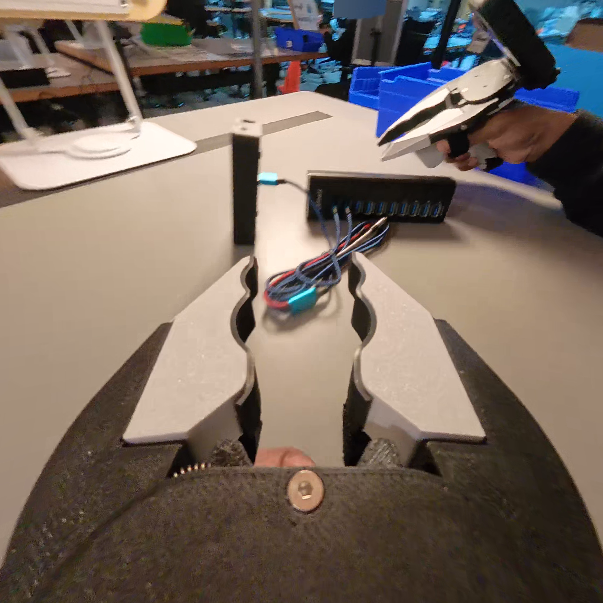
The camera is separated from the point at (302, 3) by 2306 millimetres.
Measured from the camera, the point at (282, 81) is 4602 millimetres away.
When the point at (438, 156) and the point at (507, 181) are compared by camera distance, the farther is the point at (507, 181).
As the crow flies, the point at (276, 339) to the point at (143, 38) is 2398 millimetres.
